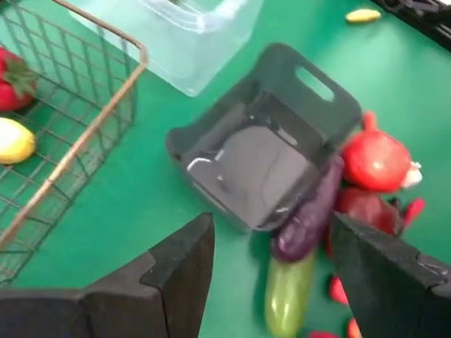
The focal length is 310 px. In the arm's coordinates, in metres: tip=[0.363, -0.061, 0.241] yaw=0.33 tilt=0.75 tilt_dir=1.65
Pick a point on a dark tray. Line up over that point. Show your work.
Dark tray: at (257, 169)
Where the gripper would land: (204, 268)
Gap right in the picture ≈ 0.059 m
Gap up in the picture ≈ 0.119 m
Picture right, in the arm's axes = (cos(yaw), sin(yaw)) = (cos(0.33), sin(0.33)) = (0.946, 0.324)
Picture up, in the arm's axes = (-sin(yaw), cos(yaw)) = (-0.324, 0.946)
Move = gap right · picture right + gap up · picture up = 0.059 · (0.946, 0.324) + 0.119 · (-0.324, 0.946) = (0.017, 0.132) m
Target = tip + move = (0.363, -0.061) + (0.017, 0.132) = (0.380, 0.071) m
Distance to move = √(0.017² + 0.132²) = 0.133 m
Already lined up (within 0.02 m)? 0.133 ≥ 0.02, so no
